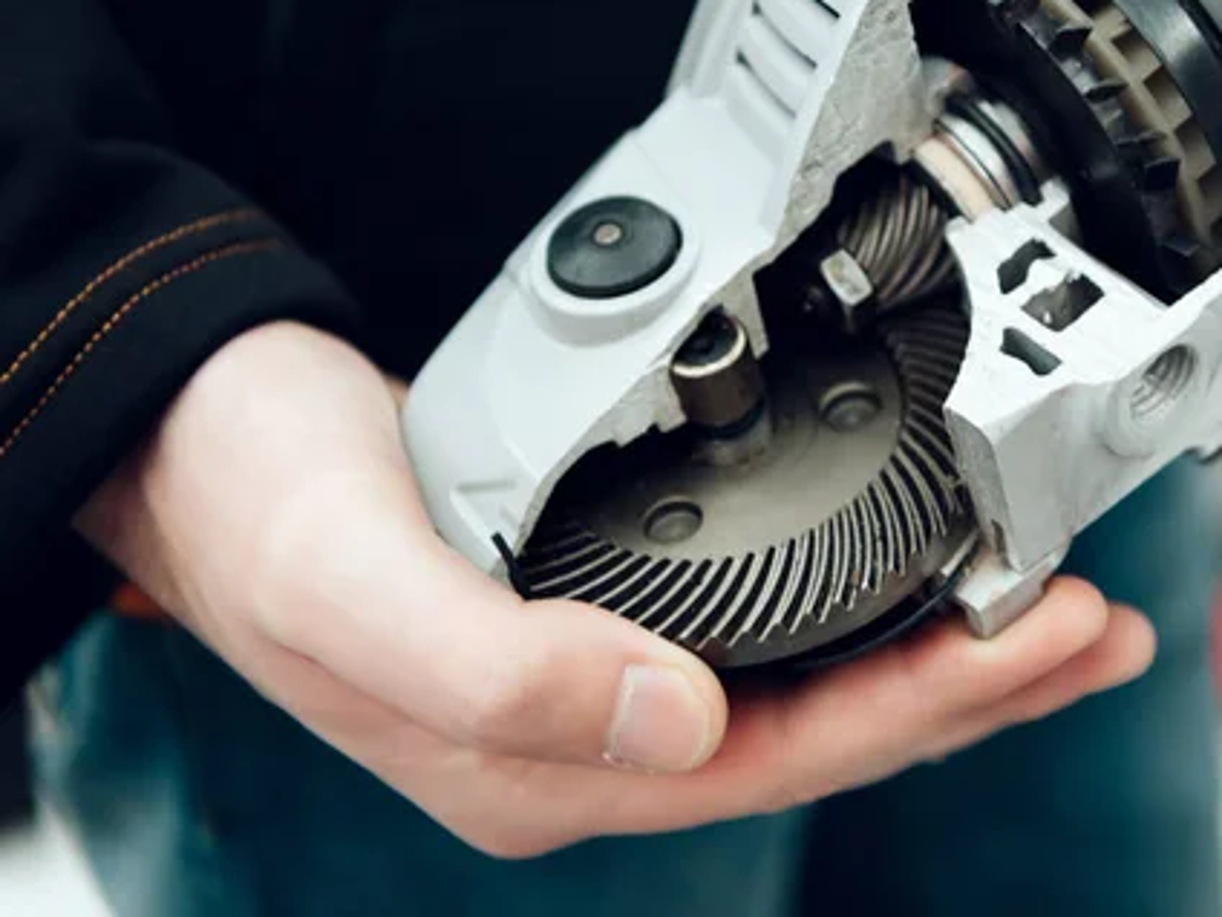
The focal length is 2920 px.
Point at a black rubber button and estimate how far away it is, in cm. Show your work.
Position in the image: (612, 249)
Endpoints: (549, 269), (678, 229)
Size in pixels = sqrt((678 - 549)**2 + (269 - 229)**2) = 135 px
Actual size ~ 2.0 cm
Distance from the camera = focal length * actual size / size in pixels = 2920 * 2.0 / 135 = 43.3 cm
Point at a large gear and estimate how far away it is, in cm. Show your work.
Position in the image: (776, 508)
Endpoints: (528, 595), (943, 428)
Size in pixels = sqrt((943 - 528)**2 + (595 - 428)**2) = 447 px
Actual size ~ 6.5 cm
Distance from the camera = focal length * actual size / size in pixels = 2920 * 6.5 / 447 = 42.5 cm
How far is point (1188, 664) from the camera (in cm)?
57.6
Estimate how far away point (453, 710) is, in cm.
39.9
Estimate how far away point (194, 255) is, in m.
0.43
